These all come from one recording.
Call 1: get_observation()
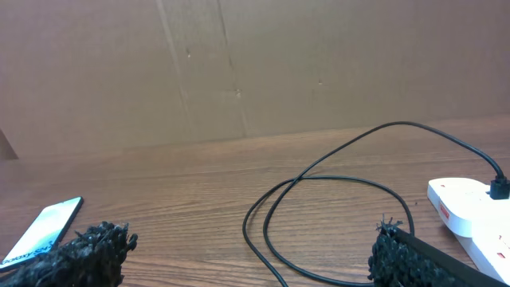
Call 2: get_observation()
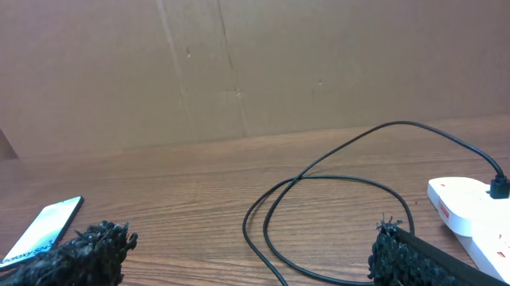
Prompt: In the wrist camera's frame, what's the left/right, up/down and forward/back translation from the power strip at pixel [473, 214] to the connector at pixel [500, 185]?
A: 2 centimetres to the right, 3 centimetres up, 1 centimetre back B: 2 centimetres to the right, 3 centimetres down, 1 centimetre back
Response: A

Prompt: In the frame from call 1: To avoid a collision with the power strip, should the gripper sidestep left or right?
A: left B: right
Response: A

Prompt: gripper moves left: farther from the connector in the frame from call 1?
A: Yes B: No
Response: A

